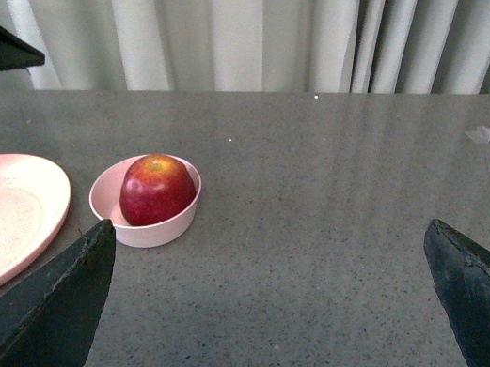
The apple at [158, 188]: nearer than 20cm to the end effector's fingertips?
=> no
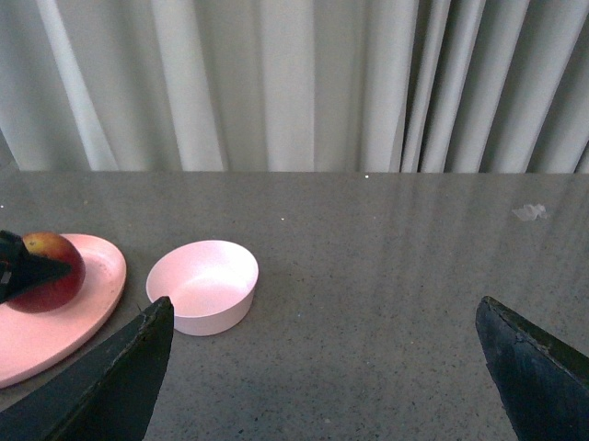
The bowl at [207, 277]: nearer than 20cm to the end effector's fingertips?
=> no
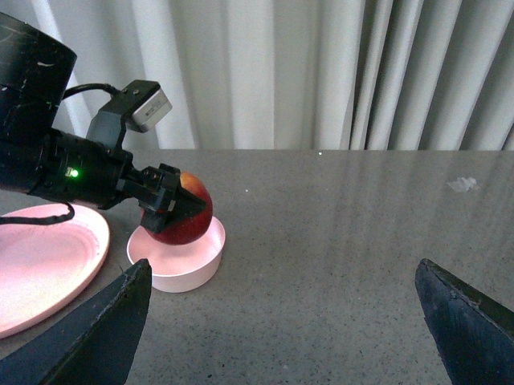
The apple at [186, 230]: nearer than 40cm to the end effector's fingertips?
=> yes
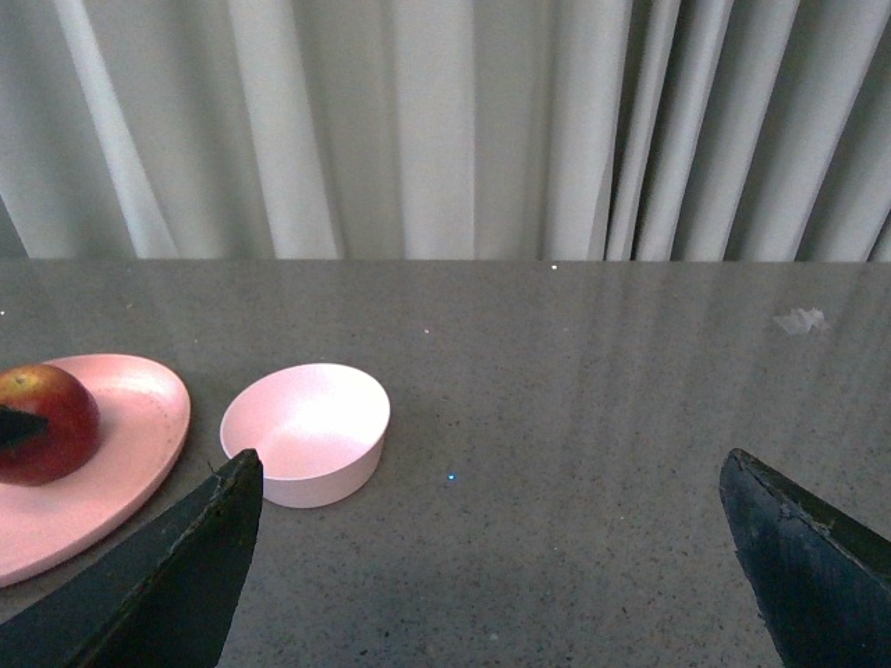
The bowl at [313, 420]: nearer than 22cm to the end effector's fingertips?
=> no
